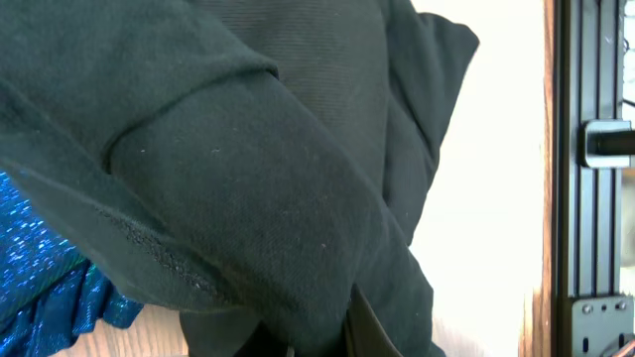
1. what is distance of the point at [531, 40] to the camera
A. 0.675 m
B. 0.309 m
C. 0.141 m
B. 0.309 m
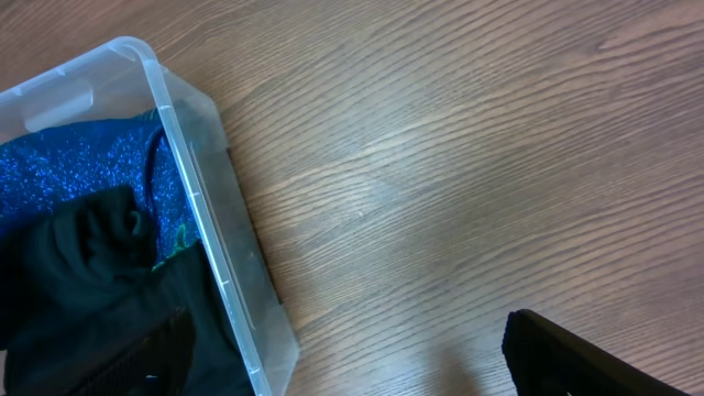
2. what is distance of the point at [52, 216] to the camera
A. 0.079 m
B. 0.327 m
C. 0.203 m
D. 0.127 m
B. 0.327 m
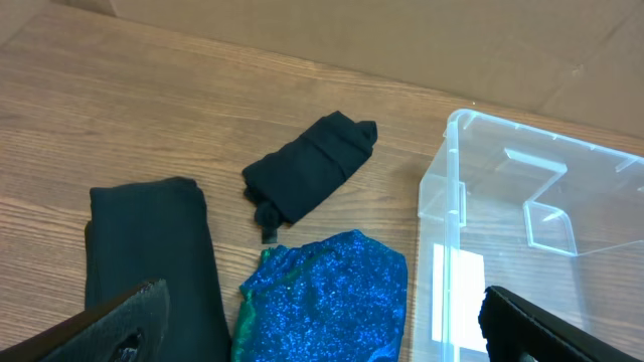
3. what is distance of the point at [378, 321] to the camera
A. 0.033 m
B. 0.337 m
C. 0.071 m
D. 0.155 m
B. 0.337 m
